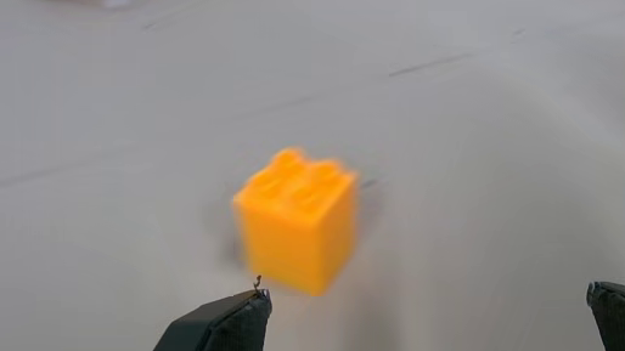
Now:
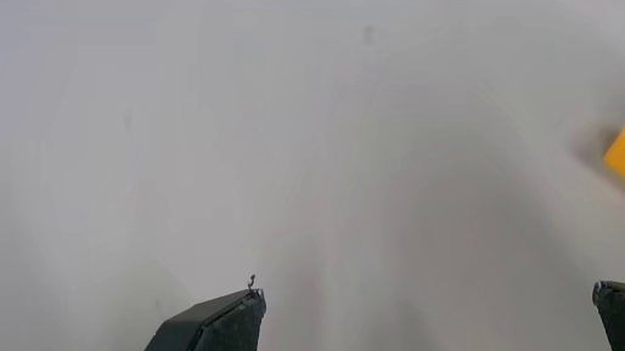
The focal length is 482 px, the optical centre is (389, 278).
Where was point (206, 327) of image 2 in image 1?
on the gripper
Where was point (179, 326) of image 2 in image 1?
on the gripper
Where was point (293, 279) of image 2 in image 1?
out of view
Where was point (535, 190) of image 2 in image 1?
[505, 344]
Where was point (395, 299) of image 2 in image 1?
out of view
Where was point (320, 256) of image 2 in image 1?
out of view
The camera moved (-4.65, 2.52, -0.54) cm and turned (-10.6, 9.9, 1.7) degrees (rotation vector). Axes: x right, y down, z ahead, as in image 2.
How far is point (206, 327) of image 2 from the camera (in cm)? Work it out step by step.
In image 1: it moves with the camera, so can't triangulate
Depth by eye ≈ 7.4 cm
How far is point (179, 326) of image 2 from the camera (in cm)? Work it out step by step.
In image 1: it moves with the camera, so can't triangulate
Depth by eye ≈ 7.5 cm
